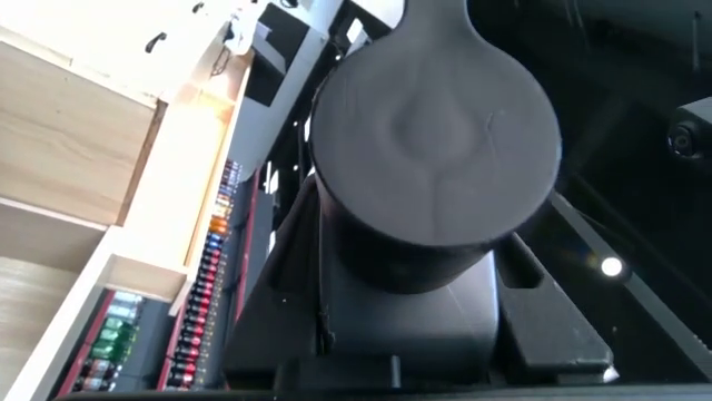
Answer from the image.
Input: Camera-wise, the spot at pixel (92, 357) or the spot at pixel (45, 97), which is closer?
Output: spot at pixel (45, 97)
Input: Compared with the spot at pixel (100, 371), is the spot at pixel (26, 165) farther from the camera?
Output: no
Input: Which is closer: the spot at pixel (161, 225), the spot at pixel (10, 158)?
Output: spot at pixel (10, 158)
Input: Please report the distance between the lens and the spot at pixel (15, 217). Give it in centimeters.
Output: 67.7
